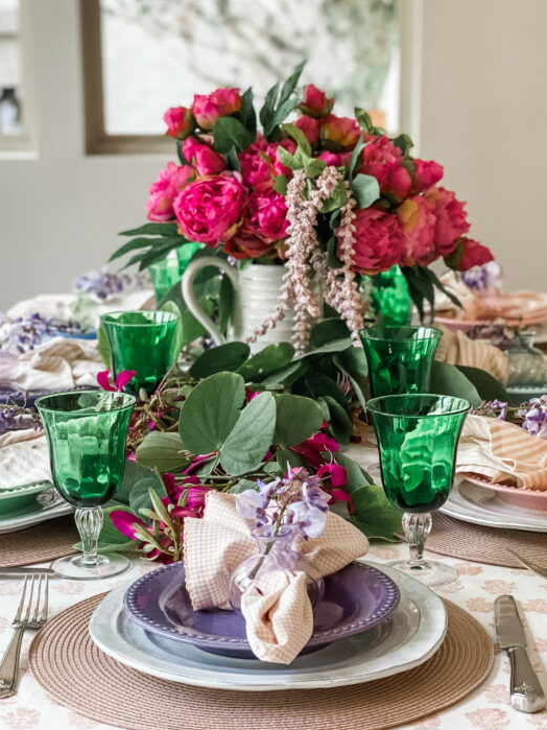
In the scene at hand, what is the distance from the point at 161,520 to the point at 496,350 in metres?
0.76

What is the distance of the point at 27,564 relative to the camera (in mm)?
1029

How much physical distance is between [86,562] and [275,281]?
0.56 metres

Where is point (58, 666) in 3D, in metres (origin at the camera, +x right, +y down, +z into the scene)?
(-0.16, 0.22, 0.81)

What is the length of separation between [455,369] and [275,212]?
0.29 m

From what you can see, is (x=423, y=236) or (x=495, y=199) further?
(x=495, y=199)

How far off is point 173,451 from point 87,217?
2.79 m

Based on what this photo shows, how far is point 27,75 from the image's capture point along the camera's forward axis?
12.3ft

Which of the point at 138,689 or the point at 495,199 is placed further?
the point at 495,199

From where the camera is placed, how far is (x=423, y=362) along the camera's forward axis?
1.25 meters

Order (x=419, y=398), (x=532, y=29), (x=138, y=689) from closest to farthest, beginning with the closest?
(x=138, y=689) < (x=419, y=398) < (x=532, y=29)

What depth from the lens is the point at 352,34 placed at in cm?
388

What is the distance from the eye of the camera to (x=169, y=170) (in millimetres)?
1497

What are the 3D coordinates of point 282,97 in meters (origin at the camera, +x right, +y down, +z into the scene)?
(0.01, -0.35, 1.49)

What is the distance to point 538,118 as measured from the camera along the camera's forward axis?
11.9ft

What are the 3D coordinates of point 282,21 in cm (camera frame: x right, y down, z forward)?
(3, -117, 387)

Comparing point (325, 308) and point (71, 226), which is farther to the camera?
point (71, 226)

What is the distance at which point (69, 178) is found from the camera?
3705mm

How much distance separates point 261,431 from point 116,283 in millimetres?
1372

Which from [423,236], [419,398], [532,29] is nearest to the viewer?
[419,398]

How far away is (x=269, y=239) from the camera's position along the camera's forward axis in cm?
139

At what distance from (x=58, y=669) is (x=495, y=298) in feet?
5.19

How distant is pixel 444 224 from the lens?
1.46 metres
